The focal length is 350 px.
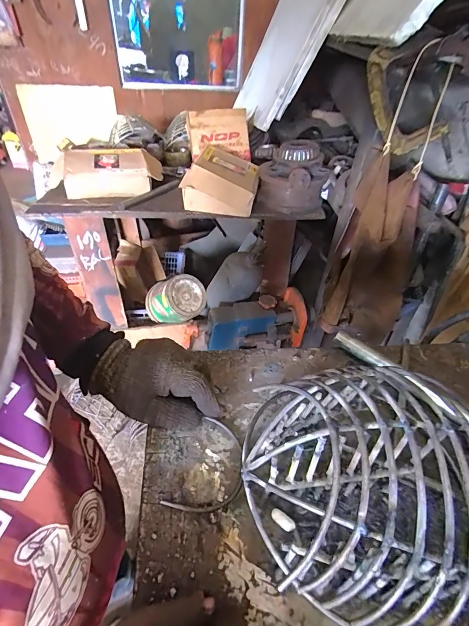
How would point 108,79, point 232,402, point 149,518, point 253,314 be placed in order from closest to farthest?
point 149,518 < point 232,402 < point 253,314 < point 108,79

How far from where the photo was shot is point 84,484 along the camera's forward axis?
10.52 inches

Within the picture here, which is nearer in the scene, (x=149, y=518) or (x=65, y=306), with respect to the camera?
(x=149, y=518)

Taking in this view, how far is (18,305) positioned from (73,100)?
1.954m

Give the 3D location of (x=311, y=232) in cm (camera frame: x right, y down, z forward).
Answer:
(32.0, -33.8, 144.5)

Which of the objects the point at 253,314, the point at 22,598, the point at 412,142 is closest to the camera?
the point at 22,598

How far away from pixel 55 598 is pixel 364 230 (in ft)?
3.156

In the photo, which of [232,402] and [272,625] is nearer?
[272,625]

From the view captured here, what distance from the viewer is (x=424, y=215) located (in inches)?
38.87

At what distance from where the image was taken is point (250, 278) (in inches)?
49.55

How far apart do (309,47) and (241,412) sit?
122.1 cm

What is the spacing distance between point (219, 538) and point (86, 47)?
2.017m

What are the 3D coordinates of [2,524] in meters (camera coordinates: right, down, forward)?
(-0.142, 0.129, 0.212)

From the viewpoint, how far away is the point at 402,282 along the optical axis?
999 millimetres

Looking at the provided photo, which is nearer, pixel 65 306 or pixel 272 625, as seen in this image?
pixel 272 625

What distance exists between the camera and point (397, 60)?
2.518ft

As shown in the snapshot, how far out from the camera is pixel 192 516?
0.339 meters

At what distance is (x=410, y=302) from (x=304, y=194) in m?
0.529

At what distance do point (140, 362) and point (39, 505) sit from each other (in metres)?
0.173

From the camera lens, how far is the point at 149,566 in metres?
0.306

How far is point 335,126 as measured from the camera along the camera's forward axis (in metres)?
1.559

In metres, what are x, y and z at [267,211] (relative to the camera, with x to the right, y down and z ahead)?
(0.107, -0.325, 1.112)

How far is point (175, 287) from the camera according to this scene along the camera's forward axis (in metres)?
1.334
